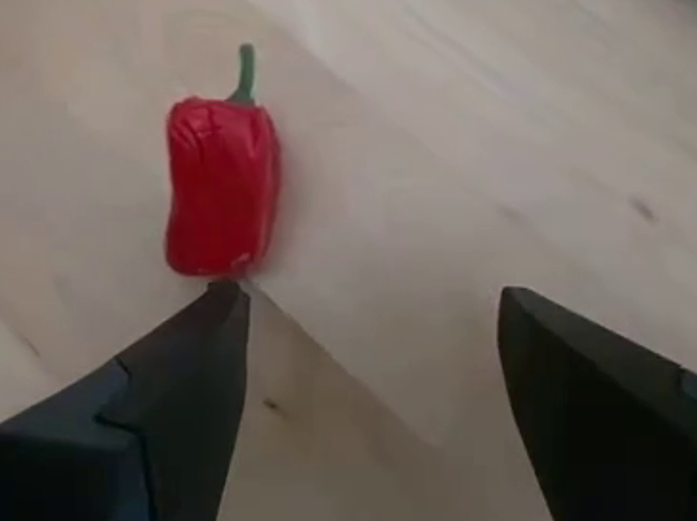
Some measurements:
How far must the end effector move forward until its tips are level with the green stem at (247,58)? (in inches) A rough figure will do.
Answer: About 2 in along the axis.
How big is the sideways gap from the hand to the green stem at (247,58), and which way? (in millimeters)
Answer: Best guess: 29 mm to the left.
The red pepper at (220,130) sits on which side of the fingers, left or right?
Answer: The red pepper at (220,130)? left.
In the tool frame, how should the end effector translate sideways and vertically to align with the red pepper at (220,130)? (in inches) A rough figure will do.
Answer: It's 1 in to the left and 1 in up in the gripper's frame.
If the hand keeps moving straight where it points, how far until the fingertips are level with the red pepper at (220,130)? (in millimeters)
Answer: I'd say 19 mm.
